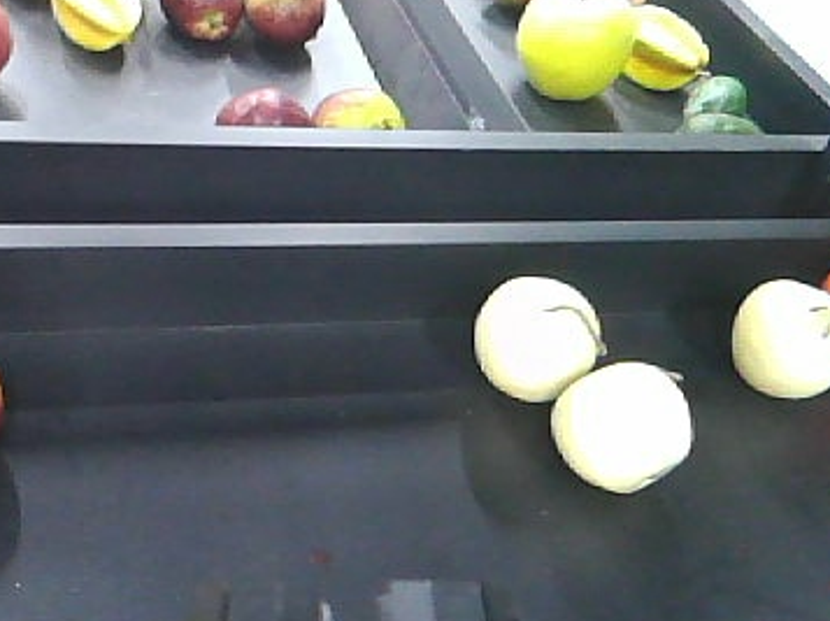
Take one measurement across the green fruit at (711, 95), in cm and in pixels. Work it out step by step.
Physical size ≈ 5.2 cm
Opposite edges: (687, 95), (745, 95)
Apparent size = 745 − 687 = 58 px
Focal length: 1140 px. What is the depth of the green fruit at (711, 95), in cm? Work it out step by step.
Distance = focal length × physical size ÷ apparent size = 1140 × 5.2 ÷ 58 = 102.2 cm
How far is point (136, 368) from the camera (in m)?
0.751
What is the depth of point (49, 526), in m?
0.645
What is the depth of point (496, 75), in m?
1.127
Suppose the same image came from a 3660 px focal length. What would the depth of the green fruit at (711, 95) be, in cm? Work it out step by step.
Distance = focal length × physical size ÷ apparent size = 3660 × 5.2 ÷ 58 = 328.1 cm
